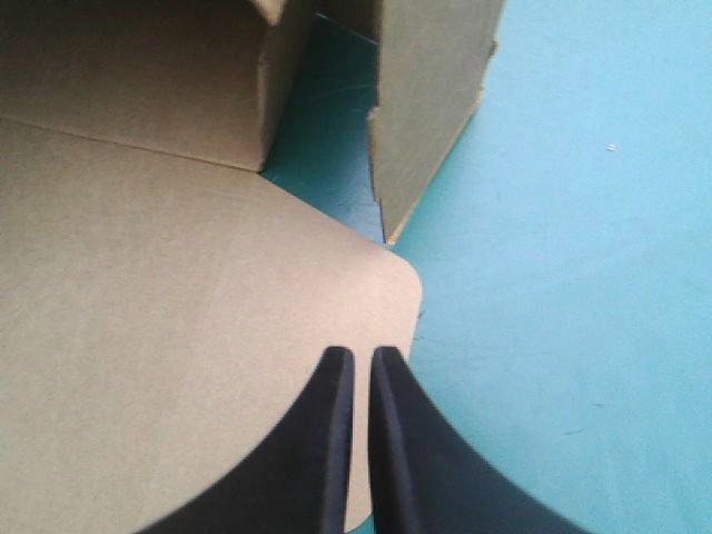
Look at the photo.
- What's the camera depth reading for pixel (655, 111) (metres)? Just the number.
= 0.278
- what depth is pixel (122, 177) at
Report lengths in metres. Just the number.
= 0.286
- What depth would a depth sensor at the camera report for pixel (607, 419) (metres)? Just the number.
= 0.243
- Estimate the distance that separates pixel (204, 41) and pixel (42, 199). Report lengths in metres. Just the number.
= 0.119
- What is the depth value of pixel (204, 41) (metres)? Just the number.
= 0.305
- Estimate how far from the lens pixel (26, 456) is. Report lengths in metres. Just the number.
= 0.251
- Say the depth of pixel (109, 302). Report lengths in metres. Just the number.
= 0.269
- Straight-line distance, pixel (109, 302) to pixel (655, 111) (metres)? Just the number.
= 0.286
